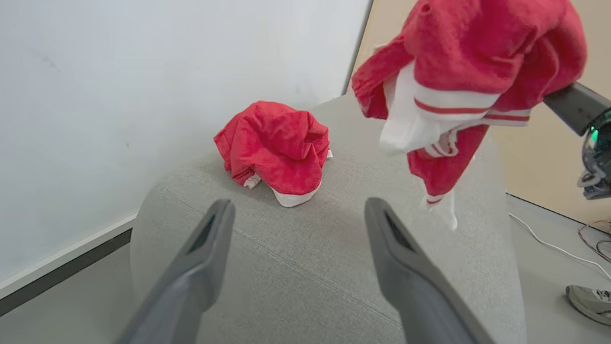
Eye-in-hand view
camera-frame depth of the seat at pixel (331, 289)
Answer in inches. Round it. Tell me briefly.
Estimated at 15 in.
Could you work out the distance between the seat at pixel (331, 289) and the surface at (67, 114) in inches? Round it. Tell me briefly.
Looks like 20 in.
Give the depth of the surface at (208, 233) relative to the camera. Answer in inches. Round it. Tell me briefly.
4 in from the camera.
